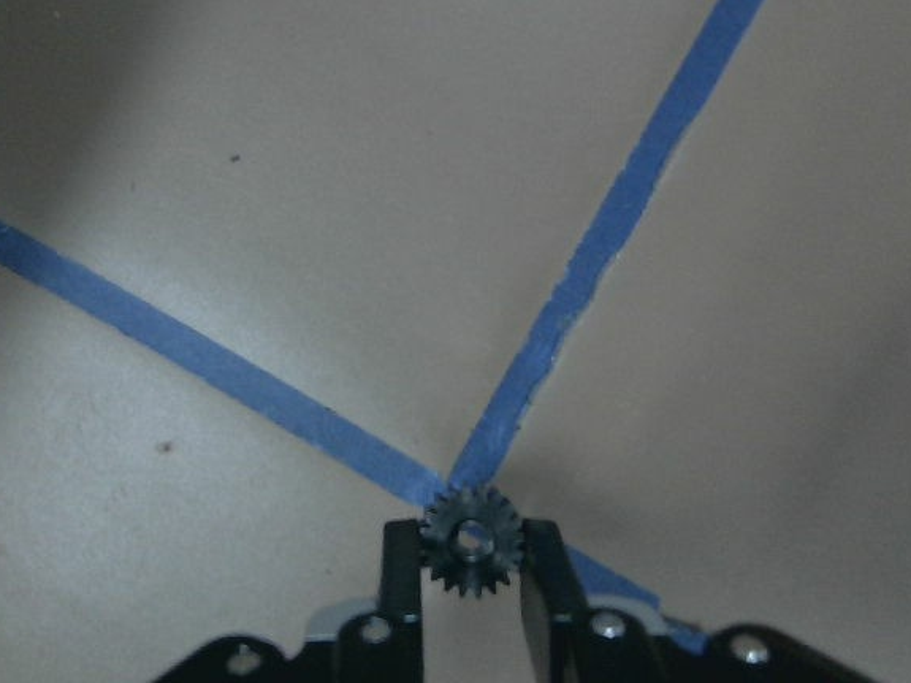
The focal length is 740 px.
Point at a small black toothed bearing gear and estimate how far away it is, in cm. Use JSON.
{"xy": [469, 528], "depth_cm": 15.1}
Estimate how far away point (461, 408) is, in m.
0.185
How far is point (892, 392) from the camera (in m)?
0.180
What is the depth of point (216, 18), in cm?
19.4
